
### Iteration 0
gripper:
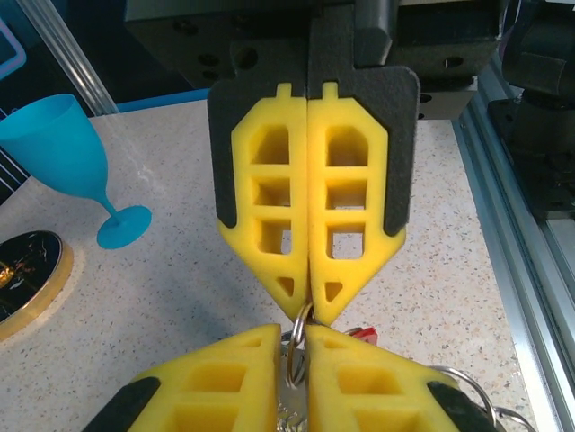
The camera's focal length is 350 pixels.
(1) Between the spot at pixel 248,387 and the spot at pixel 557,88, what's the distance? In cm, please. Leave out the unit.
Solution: 35.1
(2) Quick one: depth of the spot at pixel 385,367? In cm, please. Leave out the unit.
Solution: 6.9

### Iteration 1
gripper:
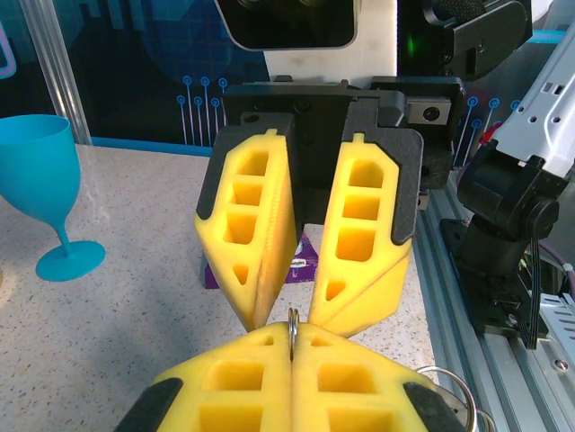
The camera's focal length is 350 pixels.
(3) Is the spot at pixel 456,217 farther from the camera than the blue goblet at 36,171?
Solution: yes
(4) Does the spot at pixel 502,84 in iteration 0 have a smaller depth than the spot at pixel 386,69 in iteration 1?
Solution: no

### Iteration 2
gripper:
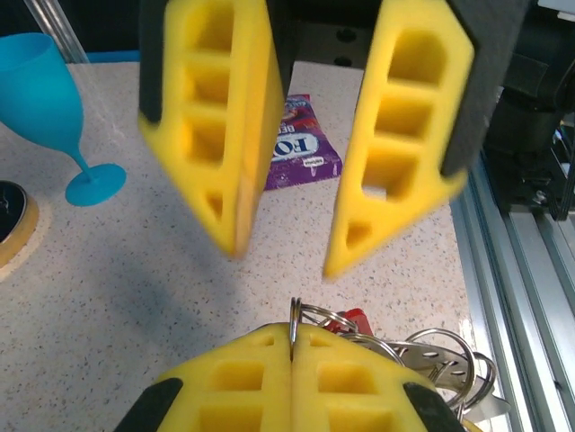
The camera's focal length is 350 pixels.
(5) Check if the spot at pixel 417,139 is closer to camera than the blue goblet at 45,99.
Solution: yes
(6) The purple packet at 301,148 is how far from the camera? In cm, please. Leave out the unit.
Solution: 40.3

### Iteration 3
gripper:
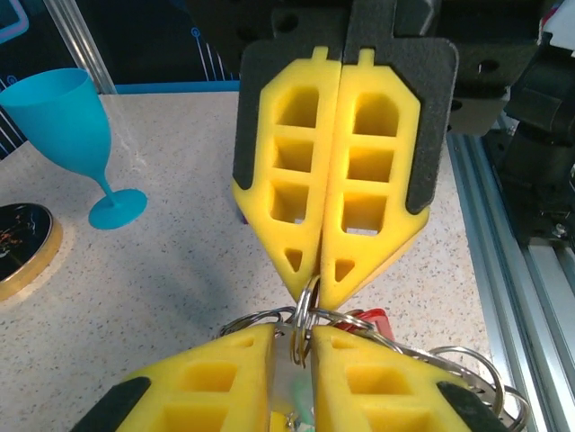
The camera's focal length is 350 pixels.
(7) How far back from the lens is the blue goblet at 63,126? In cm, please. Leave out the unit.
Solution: 32.8
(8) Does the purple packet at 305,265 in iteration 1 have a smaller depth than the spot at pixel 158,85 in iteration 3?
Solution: yes
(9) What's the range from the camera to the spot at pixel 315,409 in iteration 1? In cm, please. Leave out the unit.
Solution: 5.6
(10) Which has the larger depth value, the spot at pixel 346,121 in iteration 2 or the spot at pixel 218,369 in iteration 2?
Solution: spot at pixel 346,121 in iteration 2
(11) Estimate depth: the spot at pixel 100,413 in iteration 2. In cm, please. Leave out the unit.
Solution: 26.0
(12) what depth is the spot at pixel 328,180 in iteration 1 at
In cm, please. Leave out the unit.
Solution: 15.4
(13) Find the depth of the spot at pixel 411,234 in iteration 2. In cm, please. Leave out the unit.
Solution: 33.6
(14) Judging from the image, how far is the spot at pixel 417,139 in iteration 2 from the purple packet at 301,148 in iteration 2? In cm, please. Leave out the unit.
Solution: 33.6
